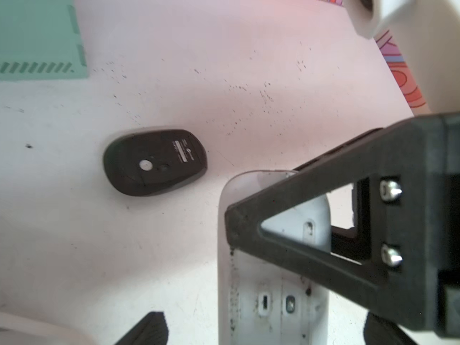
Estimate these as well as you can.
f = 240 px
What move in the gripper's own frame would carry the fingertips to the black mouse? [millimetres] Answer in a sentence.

The TCP reaches the black mouse after a tool-frame translation of 104 mm left, 10 mm up and 150 mm forward.

